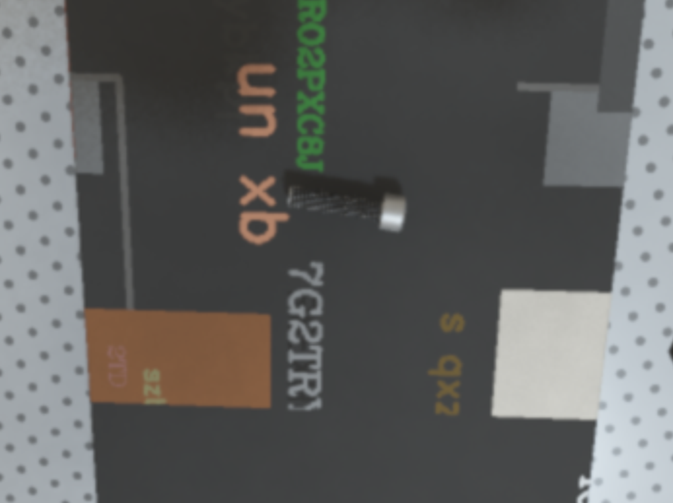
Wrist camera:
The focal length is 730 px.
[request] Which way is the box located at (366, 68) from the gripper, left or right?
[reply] Right, that's it.
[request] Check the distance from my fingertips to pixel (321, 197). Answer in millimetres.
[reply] About 81 millimetres from pixel (321, 197).
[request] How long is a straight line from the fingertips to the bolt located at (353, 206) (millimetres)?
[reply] Approximately 81 millimetres.
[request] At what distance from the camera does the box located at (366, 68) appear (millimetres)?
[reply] That's 183 millimetres.
